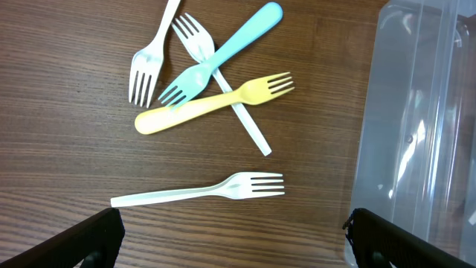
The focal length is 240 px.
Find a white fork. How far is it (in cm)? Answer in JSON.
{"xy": [236, 188], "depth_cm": 24.1}
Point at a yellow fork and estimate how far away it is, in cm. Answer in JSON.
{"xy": [158, 119], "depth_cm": 23.3}
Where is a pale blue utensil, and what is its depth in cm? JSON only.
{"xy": [189, 84], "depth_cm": 23.1}
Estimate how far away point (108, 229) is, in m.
0.085
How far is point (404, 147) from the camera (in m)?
0.263
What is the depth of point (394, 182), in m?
0.260
